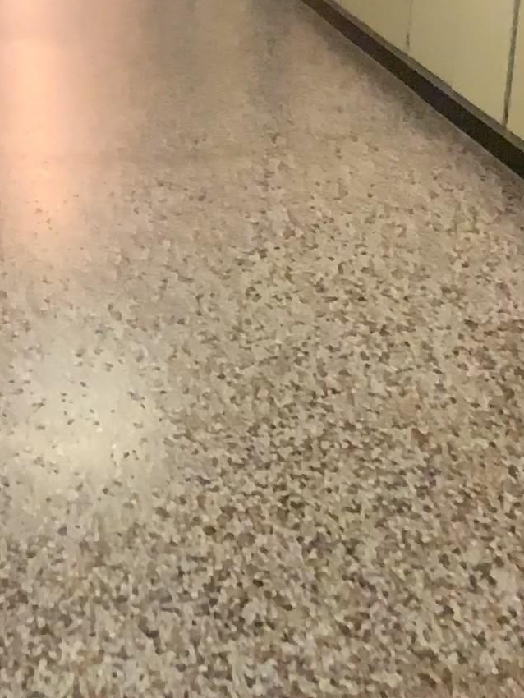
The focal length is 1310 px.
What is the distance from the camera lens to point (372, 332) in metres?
3.37

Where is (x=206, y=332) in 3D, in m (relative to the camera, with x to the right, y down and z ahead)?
(-0.14, -0.04, 3.37)

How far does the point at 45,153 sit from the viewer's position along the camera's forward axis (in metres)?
4.82

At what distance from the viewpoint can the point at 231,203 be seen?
4.34 meters

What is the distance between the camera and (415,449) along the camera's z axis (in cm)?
279

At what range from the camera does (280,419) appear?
9.59 ft

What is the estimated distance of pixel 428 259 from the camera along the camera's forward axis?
3.88m

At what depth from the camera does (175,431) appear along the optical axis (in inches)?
113

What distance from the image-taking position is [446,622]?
2224 millimetres

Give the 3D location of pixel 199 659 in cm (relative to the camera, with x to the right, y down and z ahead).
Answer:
(-10, 51, 212)

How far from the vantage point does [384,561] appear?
2399 millimetres
